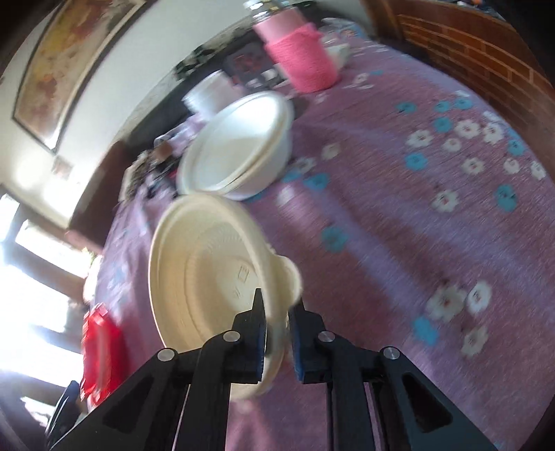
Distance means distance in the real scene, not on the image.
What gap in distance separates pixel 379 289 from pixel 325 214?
0.076 metres

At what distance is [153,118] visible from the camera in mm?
1216

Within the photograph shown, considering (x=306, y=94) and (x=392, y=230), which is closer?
(x=392, y=230)

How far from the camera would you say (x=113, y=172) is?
4.289ft

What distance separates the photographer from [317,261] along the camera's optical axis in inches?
6.30

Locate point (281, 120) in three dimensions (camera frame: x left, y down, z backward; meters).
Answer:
(-0.007, -0.107, -0.169)

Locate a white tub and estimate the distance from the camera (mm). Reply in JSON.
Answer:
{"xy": [212, 92], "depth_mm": 279}

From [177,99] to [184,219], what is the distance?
58.85 inches

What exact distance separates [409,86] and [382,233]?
20.7 cm

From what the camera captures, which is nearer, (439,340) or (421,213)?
(439,340)

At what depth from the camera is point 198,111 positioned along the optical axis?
0.308m

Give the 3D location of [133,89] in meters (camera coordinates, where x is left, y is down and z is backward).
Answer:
(1.138, -1.214, -1.104)

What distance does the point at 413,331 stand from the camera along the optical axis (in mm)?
103

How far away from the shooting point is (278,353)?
3.68 inches

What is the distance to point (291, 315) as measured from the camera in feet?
0.304

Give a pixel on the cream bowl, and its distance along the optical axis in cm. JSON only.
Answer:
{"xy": [208, 274], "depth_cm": 16.1}

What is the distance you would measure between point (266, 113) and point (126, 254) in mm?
398

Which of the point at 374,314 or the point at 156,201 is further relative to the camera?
the point at 156,201

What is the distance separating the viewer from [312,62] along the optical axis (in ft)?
0.724

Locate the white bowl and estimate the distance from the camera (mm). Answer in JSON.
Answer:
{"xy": [239, 146], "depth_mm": 250}

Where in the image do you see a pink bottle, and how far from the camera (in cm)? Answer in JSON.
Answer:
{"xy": [302, 59], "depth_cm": 21.6}
